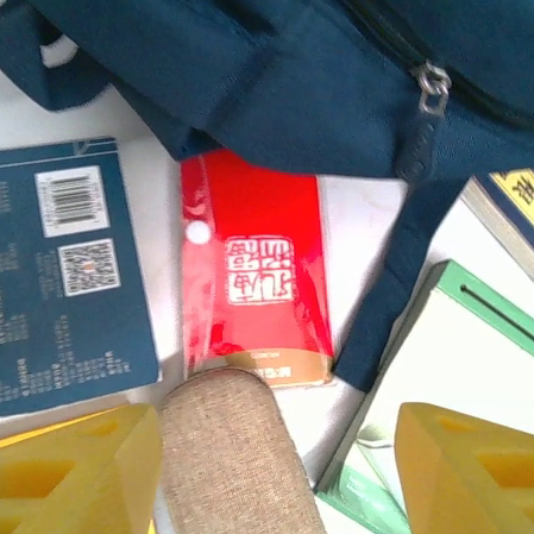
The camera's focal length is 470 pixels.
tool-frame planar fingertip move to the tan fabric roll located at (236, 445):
2 cm to the left / 9 cm down.
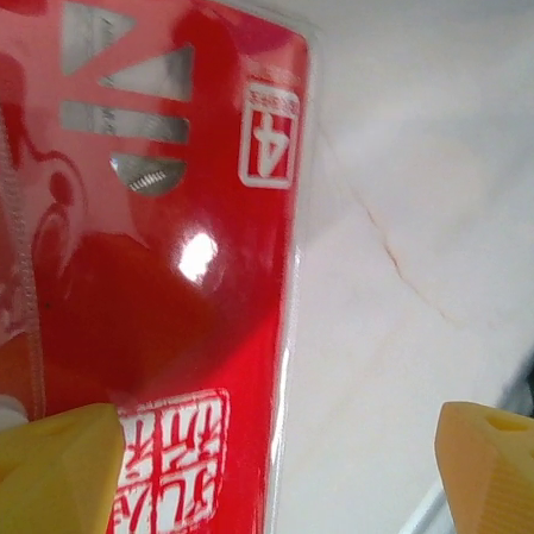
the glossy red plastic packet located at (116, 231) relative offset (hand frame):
3 cm to the left / 4 cm up / 1 cm forward.
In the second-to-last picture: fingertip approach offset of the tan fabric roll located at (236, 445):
8 cm.
